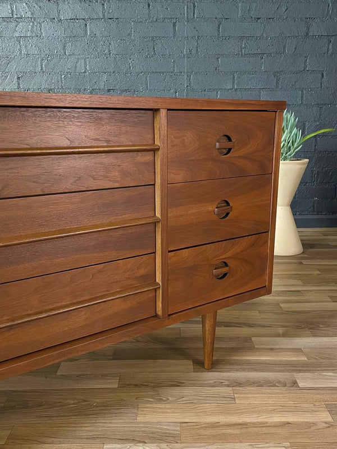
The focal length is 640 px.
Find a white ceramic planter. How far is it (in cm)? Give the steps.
Location: (284, 209)
Opposite edges: (285, 255), (291, 161)
Size in pixels = sqrt((291 - 285)^2 + (255 - 161)^2) = 94 px
Real size: about 44.3 cm
Distance from the camera = focal length * real size / size in pixels = 640 * 44.3 / 94 = 301.6 cm
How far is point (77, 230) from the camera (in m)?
1.814
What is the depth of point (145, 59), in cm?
322.9
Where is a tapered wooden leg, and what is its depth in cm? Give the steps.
Location: (208, 337)
Opposite edges: (207, 369), (210, 312)
Size in pixels = sqrt((210 - 207)^2 + (369 - 312)^2) = 57 px
Real size: about 18.4 cm
Distance from the camera = focal length * real size / size in pixels = 640 * 18.4 / 57 = 206.6 cm
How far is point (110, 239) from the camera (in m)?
1.867
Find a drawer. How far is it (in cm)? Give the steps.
Location: (220, 131)
Opposite edges: (168, 149), (273, 140)
Size in pixels = sqrt((273 - 168)^2 + (149 - 140)^2) = 105 px
Real size: about 32.0 cm
Distance from the camera = focal length * real size / size in pixels = 640 * 32.0 / 105 = 195.0 cm
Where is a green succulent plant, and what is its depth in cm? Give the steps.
Location: (294, 136)
Opposite edges: (281, 160), (297, 119)
Size in pixels = sqrt((297 - 281)^2 + (160 - 119)^2) = 44 px
Real size: about 20.6 cm
Distance from the camera = focal length * real size / size in pixels = 640 * 20.6 / 44 = 299.6 cm
